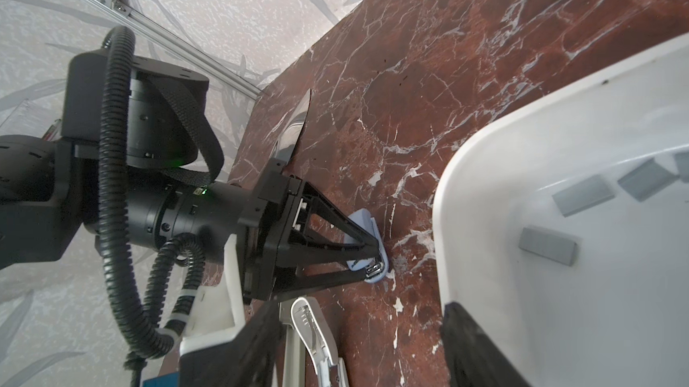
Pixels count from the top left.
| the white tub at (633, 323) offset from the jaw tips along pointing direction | 0.8 in. |
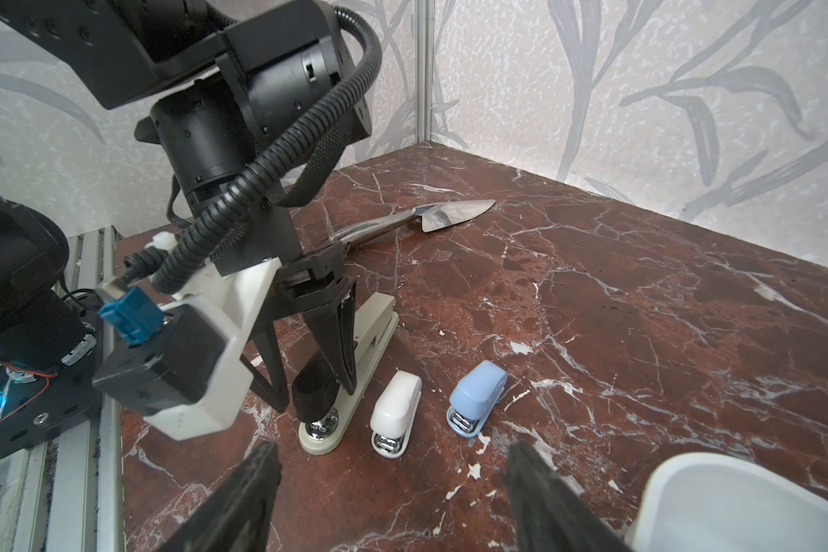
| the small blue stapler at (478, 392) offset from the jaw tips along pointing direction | 4.4 in. |
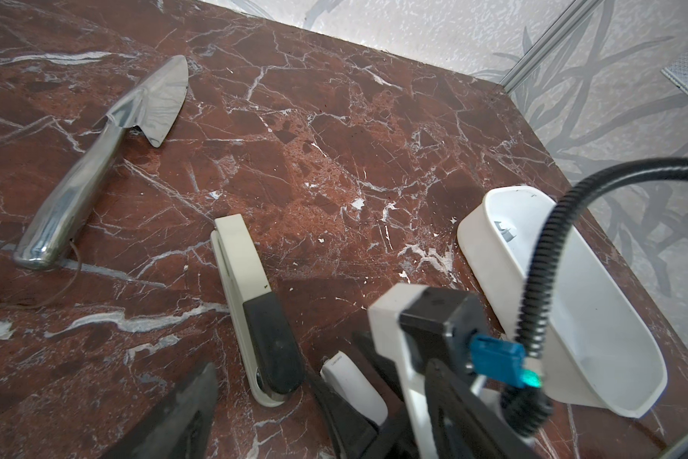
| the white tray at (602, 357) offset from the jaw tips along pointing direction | 6.2 in. |
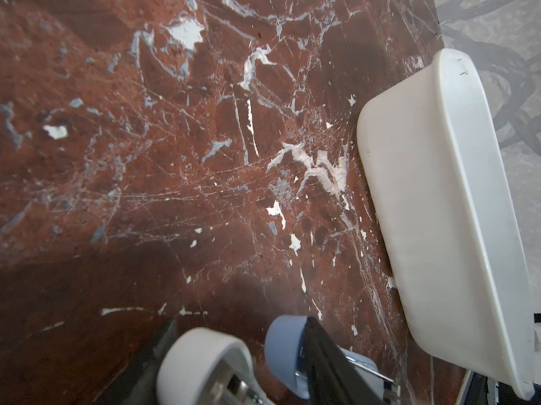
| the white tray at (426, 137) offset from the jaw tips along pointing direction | 3.7 in. |
